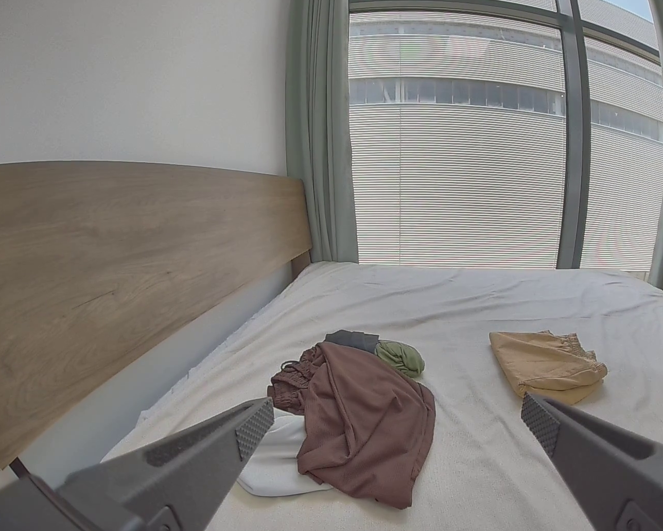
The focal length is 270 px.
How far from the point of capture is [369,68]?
4.441 ft

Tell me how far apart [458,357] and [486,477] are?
0.335 meters

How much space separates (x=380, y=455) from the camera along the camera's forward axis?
34.7cm

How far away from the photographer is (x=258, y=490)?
0.973 ft

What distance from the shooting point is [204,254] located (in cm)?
73.5

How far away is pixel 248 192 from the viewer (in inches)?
37.80

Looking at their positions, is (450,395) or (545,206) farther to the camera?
(545,206)

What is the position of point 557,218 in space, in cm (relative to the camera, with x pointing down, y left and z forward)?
(-30.9, -138.6, 126.9)

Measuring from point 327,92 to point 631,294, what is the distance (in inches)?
72.12

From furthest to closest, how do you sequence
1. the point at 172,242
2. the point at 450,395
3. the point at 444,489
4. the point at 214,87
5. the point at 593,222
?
the point at 593,222
the point at 214,87
the point at 172,242
the point at 450,395
the point at 444,489

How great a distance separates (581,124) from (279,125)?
172.8 cm

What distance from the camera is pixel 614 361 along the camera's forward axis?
16.16 inches

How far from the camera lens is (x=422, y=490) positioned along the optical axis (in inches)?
11.61

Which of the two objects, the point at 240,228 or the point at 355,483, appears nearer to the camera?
the point at 355,483

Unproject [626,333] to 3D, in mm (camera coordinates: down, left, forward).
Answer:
(223, -907, 499)

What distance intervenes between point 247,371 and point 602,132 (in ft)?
6.921

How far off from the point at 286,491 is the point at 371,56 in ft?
6.165

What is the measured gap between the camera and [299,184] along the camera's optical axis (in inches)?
56.03

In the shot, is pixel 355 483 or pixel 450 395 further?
pixel 450 395

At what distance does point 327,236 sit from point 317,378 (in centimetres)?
109.1

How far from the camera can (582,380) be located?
0.365 metres

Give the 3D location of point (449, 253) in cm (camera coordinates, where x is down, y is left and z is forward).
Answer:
(-7.6, -69.2, 147.5)

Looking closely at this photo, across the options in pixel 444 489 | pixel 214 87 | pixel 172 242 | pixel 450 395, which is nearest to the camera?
pixel 444 489
